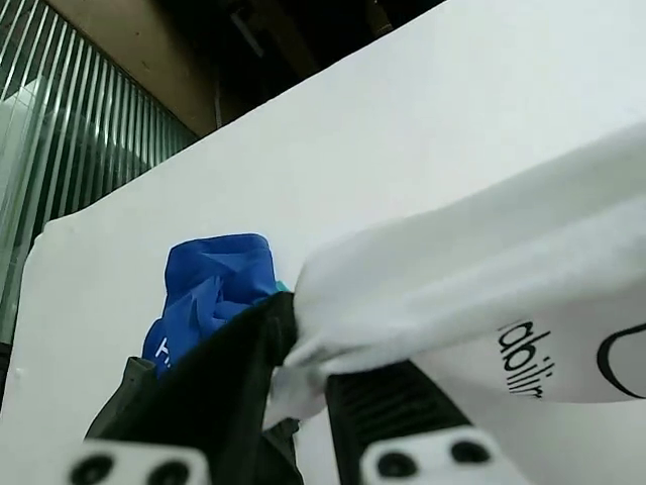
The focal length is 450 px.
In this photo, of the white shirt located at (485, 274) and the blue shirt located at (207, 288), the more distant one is the blue shirt.
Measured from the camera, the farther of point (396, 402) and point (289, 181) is point (289, 181).
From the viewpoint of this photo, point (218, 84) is 1.642m away.
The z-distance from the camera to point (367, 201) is 0.431m.
